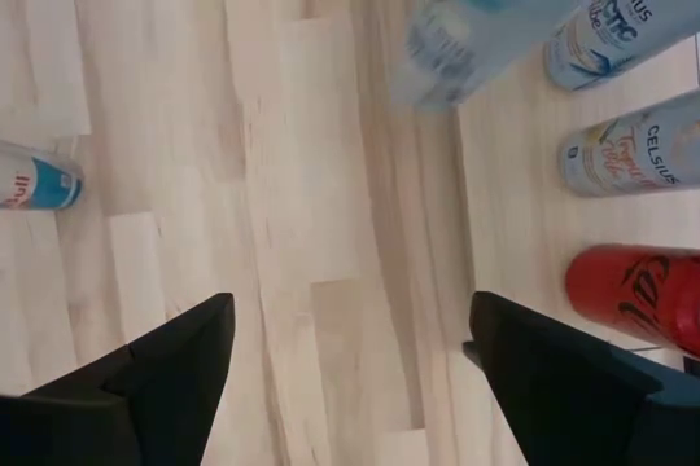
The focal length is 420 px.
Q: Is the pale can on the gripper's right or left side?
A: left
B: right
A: B
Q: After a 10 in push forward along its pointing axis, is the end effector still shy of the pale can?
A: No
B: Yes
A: A
